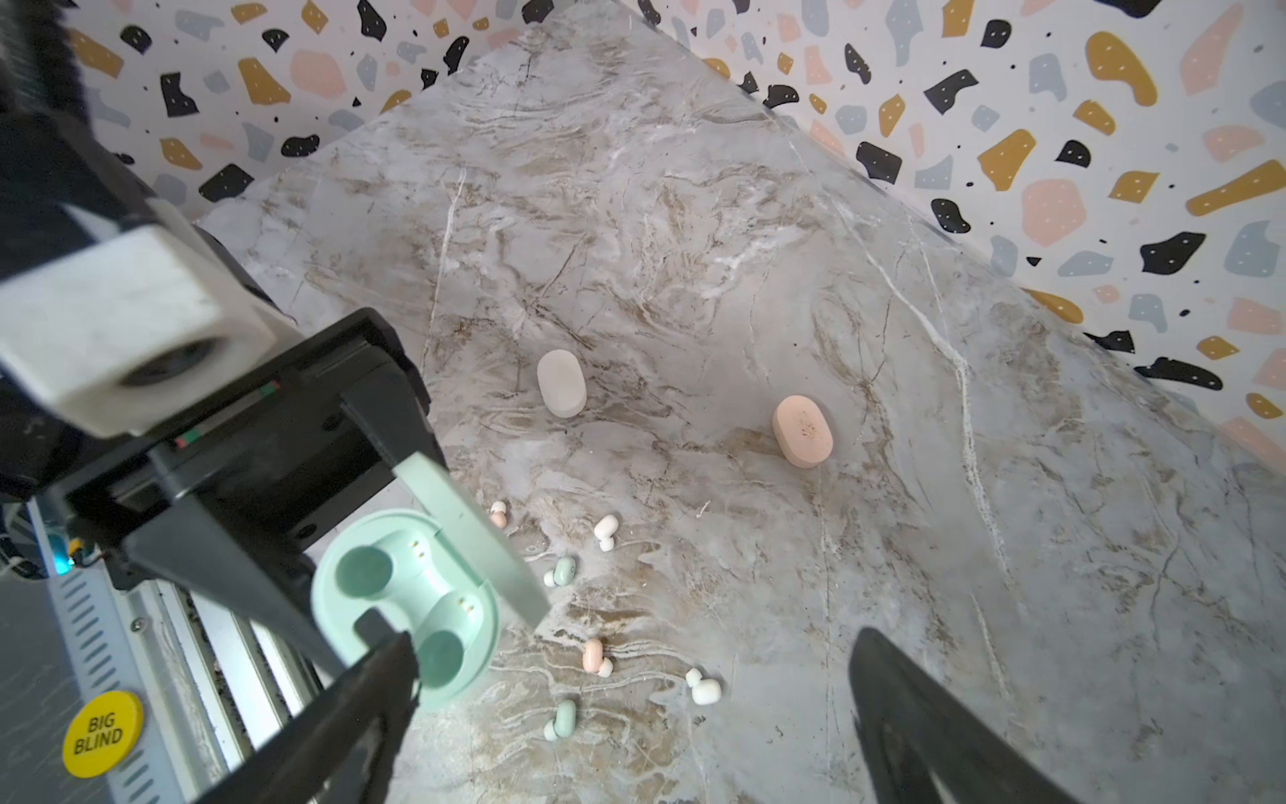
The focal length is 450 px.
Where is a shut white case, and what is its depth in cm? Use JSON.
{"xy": [561, 382], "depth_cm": 41.1}
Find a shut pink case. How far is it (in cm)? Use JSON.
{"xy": [802, 429], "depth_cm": 38.8}
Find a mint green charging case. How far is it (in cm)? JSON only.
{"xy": [404, 605], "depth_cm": 13.2}
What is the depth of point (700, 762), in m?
0.323
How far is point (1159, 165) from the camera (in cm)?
36.3
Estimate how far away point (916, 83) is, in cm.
46.1
